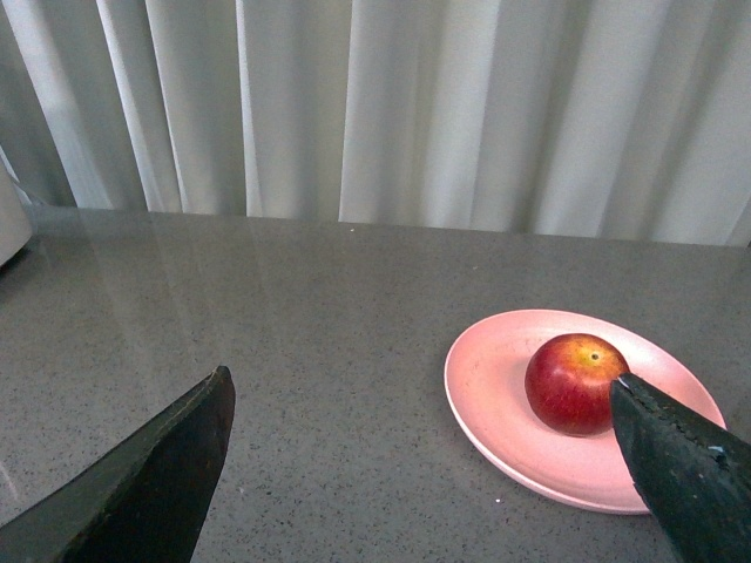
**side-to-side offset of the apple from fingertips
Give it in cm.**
14.1 cm right

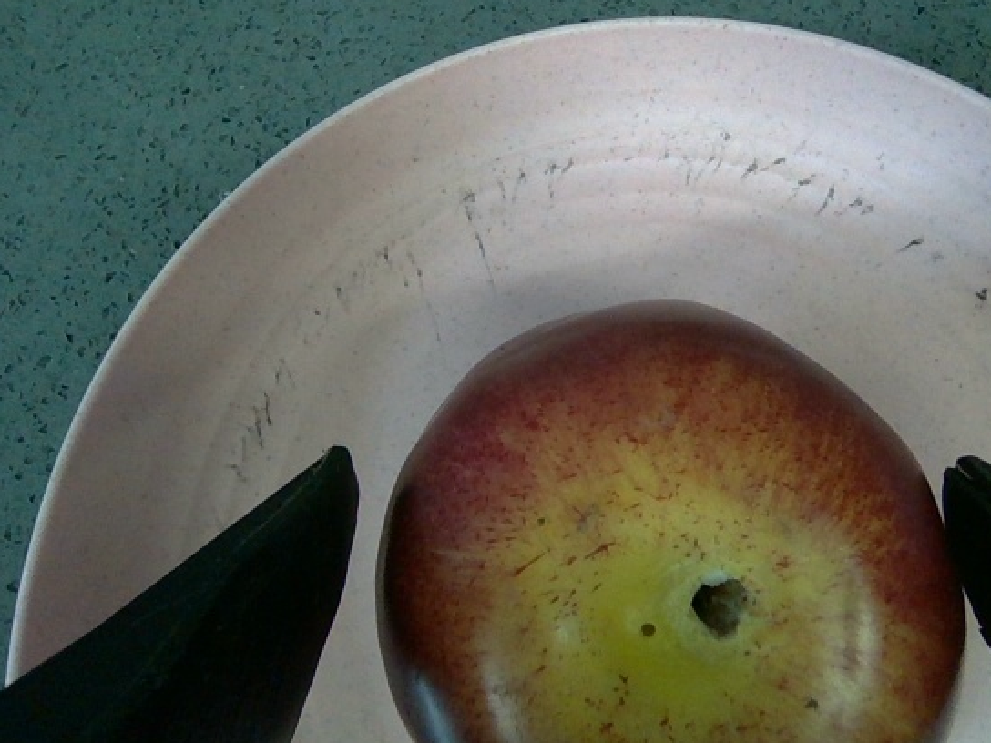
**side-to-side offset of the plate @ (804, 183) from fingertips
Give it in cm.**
4.5 cm right

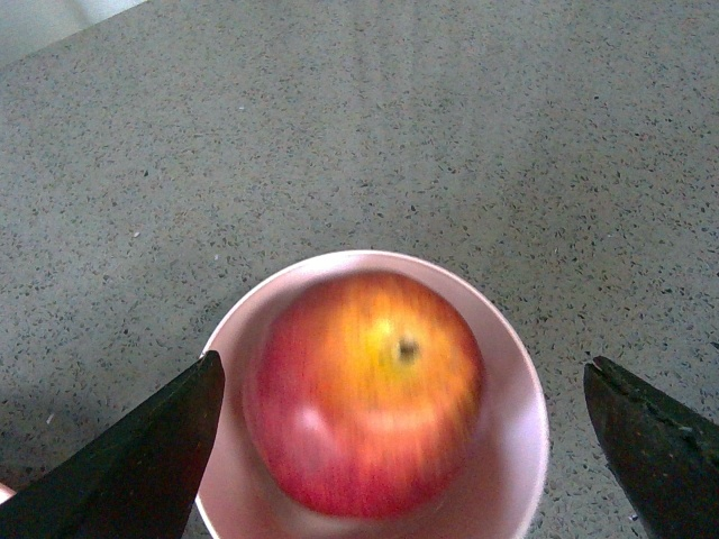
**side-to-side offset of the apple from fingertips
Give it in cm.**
0.8 cm left

